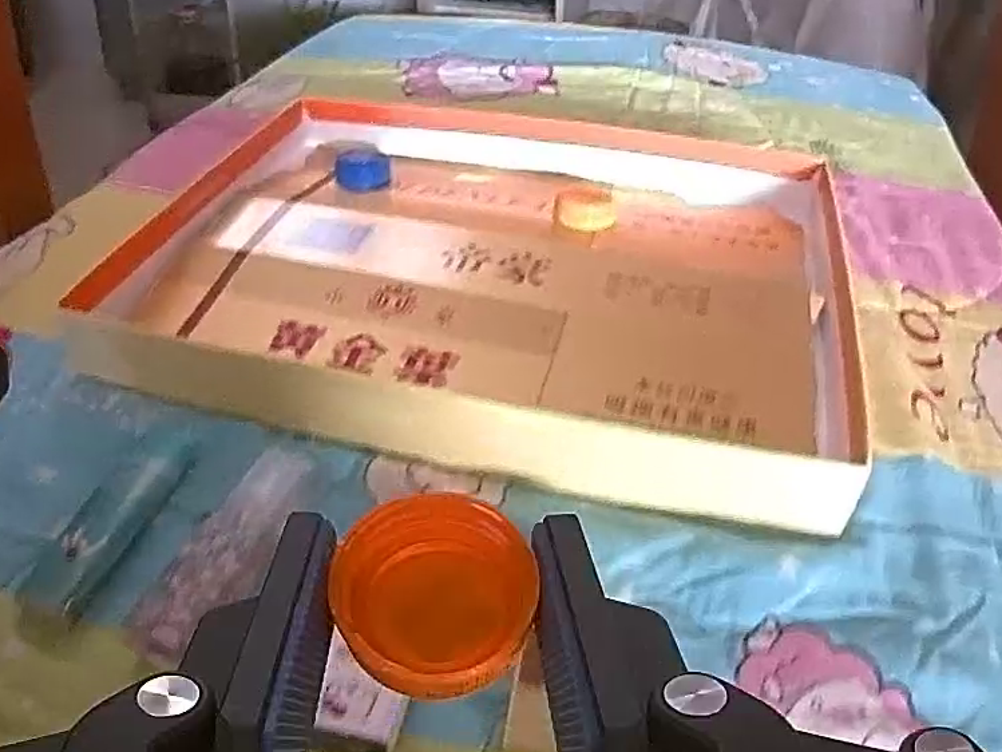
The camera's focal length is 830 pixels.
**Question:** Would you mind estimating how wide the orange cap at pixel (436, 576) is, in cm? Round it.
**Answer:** roughly 3 cm

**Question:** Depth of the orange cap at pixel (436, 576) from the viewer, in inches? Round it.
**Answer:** Its depth is about 4 in.

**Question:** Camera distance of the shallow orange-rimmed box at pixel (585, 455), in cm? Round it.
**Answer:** It's roughly 25 cm from the lens.

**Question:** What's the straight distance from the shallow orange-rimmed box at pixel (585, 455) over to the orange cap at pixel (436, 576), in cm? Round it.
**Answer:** I'd say 15 cm.

